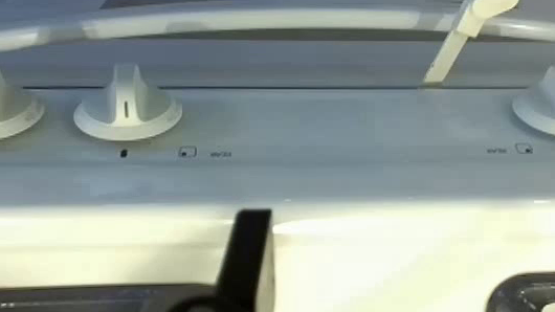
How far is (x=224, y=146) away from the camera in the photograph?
42.5 cm

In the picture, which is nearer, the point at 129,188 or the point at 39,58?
the point at 129,188

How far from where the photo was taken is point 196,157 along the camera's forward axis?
0.415 meters

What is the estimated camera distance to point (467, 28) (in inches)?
18.48

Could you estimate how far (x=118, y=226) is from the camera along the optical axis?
0.383 metres

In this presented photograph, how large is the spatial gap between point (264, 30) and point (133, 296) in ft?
0.755

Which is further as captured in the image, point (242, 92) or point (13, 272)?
point (242, 92)

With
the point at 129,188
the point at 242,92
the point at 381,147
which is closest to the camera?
the point at 129,188

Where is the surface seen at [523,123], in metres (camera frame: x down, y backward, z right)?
(-0.020, -0.446, 0.146)

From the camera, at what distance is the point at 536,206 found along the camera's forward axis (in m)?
0.387

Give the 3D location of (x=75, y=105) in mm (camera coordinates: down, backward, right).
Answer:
(-30, -456, -116)

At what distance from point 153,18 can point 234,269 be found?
1.289ft

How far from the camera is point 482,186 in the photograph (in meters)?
0.395

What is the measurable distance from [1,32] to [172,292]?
21.7 cm

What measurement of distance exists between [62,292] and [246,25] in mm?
205

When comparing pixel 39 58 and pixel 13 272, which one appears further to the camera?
pixel 39 58

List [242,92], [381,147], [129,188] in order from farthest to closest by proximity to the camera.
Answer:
1. [242,92]
2. [381,147]
3. [129,188]

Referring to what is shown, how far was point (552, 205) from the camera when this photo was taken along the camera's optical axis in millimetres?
387

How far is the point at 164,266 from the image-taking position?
1.293 ft

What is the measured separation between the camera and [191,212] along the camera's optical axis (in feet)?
1.255

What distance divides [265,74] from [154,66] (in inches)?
2.83

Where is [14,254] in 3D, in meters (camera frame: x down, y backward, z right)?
(0.048, -0.388, -0.128)

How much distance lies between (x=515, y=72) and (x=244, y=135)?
19.6 centimetres
